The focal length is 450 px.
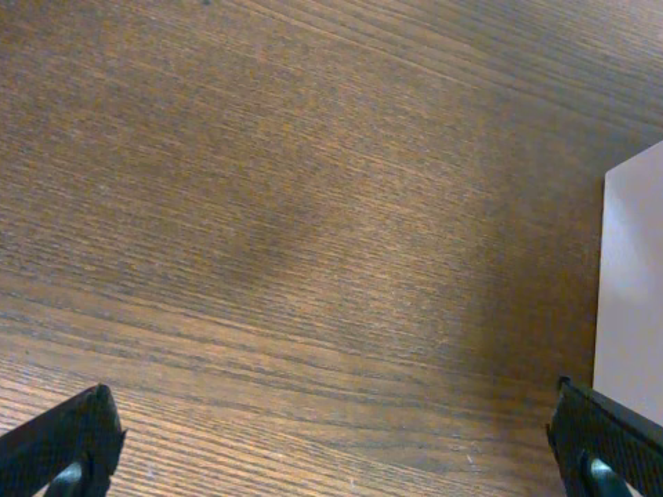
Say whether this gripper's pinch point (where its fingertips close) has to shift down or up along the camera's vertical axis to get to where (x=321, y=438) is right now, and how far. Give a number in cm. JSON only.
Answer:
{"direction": "down", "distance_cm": 3.6}

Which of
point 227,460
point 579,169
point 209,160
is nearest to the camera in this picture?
point 227,460

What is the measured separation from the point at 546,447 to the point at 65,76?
0.808 ft

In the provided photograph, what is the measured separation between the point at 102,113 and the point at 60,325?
8.6cm

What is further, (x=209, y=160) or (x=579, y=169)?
(x=579, y=169)

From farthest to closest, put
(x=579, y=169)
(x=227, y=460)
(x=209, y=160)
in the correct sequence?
(x=579, y=169)
(x=209, y=160)
(x=227, y=460)

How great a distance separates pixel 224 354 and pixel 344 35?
154mm

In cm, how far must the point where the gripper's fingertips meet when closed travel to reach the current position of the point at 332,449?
7.9

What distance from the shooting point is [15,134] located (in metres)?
0.177

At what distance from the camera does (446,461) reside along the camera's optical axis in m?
0.168

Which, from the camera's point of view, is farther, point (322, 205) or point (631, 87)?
point (631, 87)

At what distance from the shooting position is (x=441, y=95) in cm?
20.9

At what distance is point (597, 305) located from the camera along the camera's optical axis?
192 millimetres

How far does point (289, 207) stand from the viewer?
185mm

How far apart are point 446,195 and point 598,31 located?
13.6 centimetres

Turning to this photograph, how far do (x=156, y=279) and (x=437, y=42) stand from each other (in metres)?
0.169

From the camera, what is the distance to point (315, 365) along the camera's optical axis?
0.170 m

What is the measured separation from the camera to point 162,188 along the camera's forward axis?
180mm

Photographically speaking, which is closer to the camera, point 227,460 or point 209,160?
point 227,460

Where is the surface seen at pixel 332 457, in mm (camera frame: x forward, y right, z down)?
(163, 0, 76)

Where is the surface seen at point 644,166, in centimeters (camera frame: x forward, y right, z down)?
(18.6, 13.2, -3.5)

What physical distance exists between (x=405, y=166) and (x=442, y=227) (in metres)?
0.031

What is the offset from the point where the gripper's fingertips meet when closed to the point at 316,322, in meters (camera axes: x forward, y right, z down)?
(0.079, -0.006, -0.005)

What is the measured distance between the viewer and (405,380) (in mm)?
173

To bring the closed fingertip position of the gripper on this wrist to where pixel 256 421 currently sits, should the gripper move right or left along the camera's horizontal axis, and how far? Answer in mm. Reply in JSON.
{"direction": "left", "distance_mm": 28}

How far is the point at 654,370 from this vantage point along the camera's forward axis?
0.153m

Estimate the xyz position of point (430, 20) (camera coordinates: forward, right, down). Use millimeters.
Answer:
(221, 49, -113)
